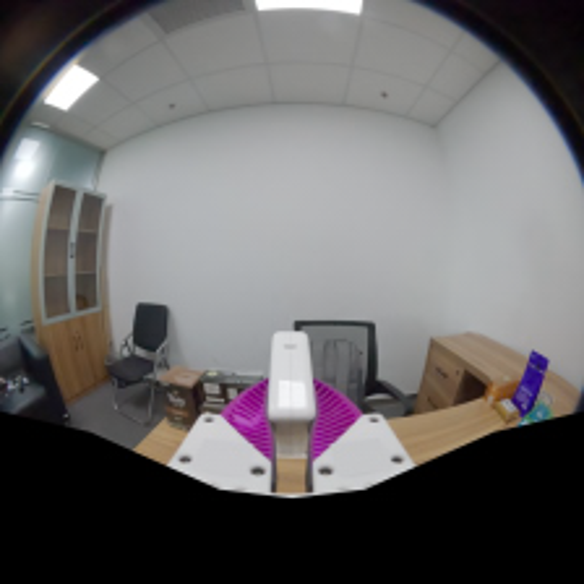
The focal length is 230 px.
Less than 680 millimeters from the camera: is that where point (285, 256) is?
No.
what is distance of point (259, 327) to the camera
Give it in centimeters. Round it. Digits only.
161
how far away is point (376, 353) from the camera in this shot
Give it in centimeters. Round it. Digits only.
104
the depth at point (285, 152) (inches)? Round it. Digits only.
59
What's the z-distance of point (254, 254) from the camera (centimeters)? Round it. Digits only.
157
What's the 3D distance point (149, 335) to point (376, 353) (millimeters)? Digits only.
1623
